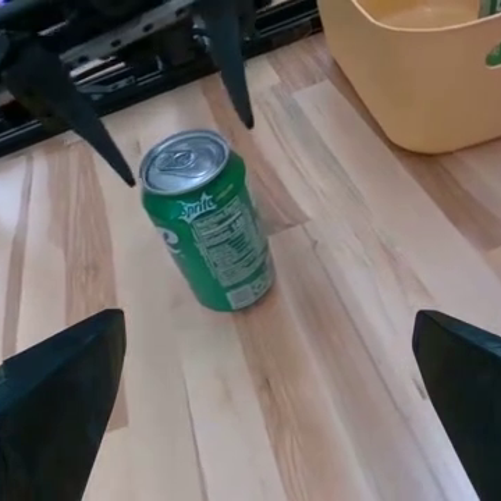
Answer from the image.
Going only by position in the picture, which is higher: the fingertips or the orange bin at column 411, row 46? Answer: In the picture, the orange bin at column 411, row 46 appears higher than the fingertips.
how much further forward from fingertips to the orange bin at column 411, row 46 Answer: Looking down the gripper's axis, the fingertips are behind the orange bin at column 411, row 46 by 22.4cm.
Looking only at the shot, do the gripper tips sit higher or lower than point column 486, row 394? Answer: In the shot, the gripper tips appear higher than point column 486, row 394.
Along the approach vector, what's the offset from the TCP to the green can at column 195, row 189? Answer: The forward offset of the green can at column 195, row 189 from the gripper's fingertips along the tool axis is 15.2cm.
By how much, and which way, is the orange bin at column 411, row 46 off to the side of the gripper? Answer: The horizontal offset in the image from the tool tip to the orange bin at column 411, row 46 is 10.6cm to the right.
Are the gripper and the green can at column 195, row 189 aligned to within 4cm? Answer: Yes.
